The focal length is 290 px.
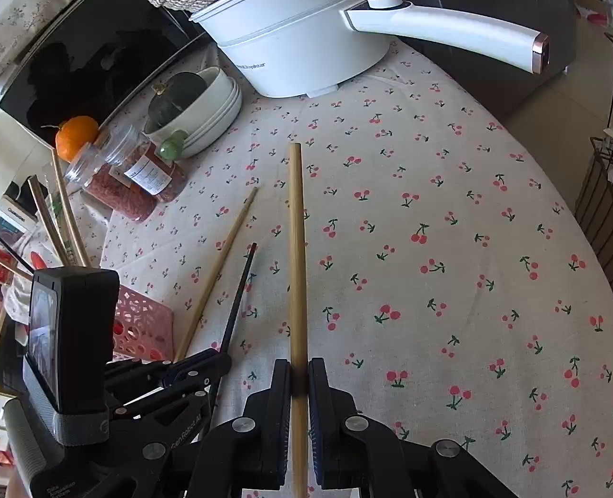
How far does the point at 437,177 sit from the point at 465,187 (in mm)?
26

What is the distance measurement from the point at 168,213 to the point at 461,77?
1.769 ft

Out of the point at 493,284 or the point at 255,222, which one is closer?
the point at 493,284

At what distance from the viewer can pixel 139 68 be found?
0.418 meters

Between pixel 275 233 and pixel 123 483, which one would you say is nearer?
pixel 123 483

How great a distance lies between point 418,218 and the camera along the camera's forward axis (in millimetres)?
217

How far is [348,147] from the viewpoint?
0.286 meters

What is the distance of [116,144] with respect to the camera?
0.299 metres

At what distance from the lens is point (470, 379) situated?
0.480 ft

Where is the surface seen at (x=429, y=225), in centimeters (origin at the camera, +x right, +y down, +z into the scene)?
(9.3, -2.0, 21.0)

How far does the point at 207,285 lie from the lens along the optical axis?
272 mm

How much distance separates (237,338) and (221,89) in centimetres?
33.2

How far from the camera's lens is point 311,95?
0.358m

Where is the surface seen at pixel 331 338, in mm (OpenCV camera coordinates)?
(18, 63, 200)

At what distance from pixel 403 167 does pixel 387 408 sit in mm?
196

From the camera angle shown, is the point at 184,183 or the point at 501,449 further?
the point at 184,183

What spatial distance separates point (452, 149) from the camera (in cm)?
23.4
